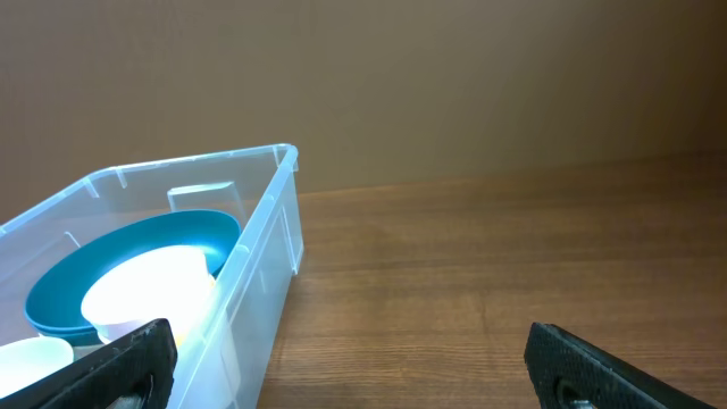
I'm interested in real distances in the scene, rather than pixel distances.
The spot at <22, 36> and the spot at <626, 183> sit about 0.918 m from each other.
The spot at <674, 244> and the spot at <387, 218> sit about 0.328 m from each other.
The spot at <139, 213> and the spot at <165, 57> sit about 0.243 m from each other.
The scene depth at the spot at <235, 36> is 0.535 m.
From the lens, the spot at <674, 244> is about 0.392 m away.
